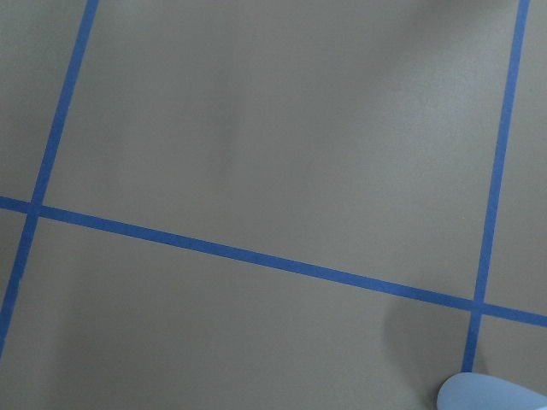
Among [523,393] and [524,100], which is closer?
[523,393]

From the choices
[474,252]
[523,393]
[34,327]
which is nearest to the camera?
[523,393]

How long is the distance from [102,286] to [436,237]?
0.298m

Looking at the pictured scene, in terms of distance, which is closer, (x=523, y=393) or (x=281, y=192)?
(x=523, y=393)

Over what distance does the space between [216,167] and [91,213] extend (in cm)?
11.5

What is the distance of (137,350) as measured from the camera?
33.8 centimetres

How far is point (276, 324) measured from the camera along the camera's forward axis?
0.347m

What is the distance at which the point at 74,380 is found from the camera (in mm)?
334

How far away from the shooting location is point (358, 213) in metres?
0.359

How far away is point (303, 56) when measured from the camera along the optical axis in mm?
367

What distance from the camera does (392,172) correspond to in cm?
36.4

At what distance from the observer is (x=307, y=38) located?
369mm

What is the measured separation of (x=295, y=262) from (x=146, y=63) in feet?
0.732

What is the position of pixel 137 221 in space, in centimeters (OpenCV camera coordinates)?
(-11.9, 1.2, 34.7)

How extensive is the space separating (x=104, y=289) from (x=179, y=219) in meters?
0.086

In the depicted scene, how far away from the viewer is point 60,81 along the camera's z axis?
0.352 meters

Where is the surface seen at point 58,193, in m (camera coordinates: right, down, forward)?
(-0.187, -0.012, 0.345)

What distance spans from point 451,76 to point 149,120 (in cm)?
28.3

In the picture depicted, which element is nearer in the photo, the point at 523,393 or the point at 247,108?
the point at 523,393

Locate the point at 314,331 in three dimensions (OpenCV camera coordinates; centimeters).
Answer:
(3.6, 10.9, 34.8)

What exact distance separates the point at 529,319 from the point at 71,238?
41.5 centimetres

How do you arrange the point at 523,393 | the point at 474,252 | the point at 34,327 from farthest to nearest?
the point at 474,252 → the point at 34,327 → the point at 523,393

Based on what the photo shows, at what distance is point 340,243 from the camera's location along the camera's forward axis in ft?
1.167
